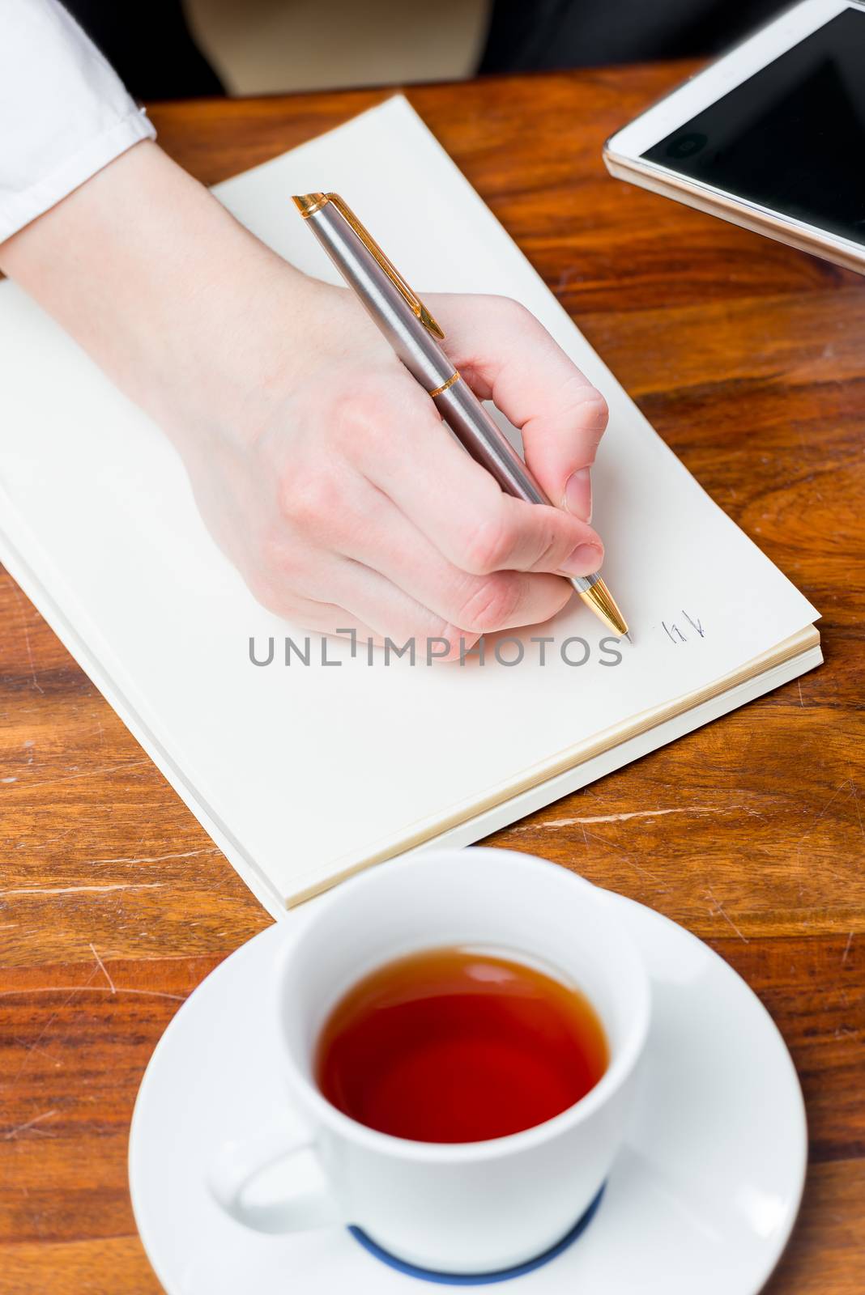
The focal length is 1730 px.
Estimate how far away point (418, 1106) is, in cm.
34.9
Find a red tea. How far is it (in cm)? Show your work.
Pixel: (458, 1046)
Edges: (316, 1057), (607, 1042)
Size in the image = sqrt((607 - 316)**2 + (1057 - 1042)**2) = 291 px
Actual size ~ 5.9 cm
Depth = focal length * actual size / size in the image = 1730 * 5.9 / 291 = 35.1 cm
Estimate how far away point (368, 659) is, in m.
0.46
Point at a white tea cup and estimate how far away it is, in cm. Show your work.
Pixel: (435, 1175)
Edges: (373, 1241), (532, 856)
Size in the image = sqrt((532 - 373)**2 + (1241 - 856)**2) = 417 px
Actual size ~ 8.1 cm
Depth = focal length * actual size / size in the image = 1730 * 8.1 / 417 = 33.6 cm
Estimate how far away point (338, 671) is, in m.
0.46
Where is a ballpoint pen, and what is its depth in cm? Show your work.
Pixel: (430, 360)
Edges: (309, 193), (624, 632)
Size in the image = sqrt((624 - 309)**2 + (632 - 193)**2) = 540 px
Actual size ~ 13.6 cm
Depth = focal length * actual size / size in the image = 1730 * 13.6 / 540 = 43.6 cm
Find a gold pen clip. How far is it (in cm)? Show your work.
Pixel: (373, 249)
Edges: (313, 193), (443, 336)
Size in the image = sqrt((443 - 313)**2 + (336 - 193)**2) = 193 px
Actual size ~ 4.8 cm
Depth = focal length * actual size / size in the image = 1730 * 4.8 / 193 = 43.0 cm
